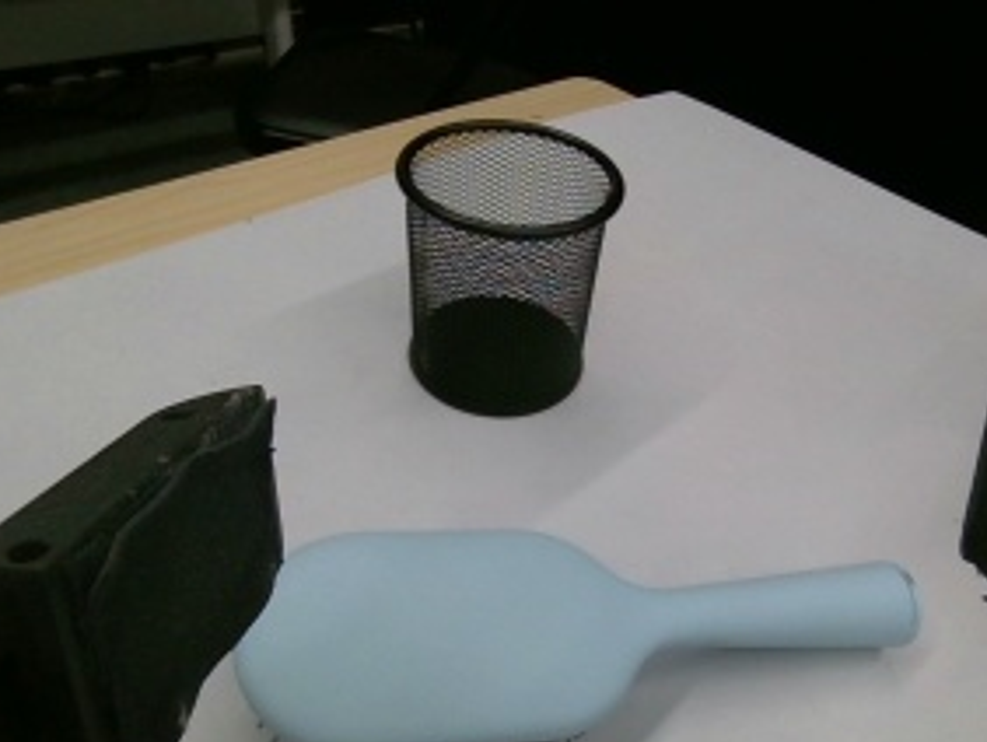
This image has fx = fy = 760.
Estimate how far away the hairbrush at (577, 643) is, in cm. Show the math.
Physical size ≈ 5.8 cm
Opposite edges: (575, 548), (580, 733)
Apparent size = √((580 - 575)² + (733 - 548)²) = 185 px
Depth = focal length × physical size / apparent size = 760 × 5.8 / 185 = 23.8 cm
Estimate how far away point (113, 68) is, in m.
1.939
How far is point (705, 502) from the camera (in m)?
0.324
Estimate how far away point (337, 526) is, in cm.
28.9
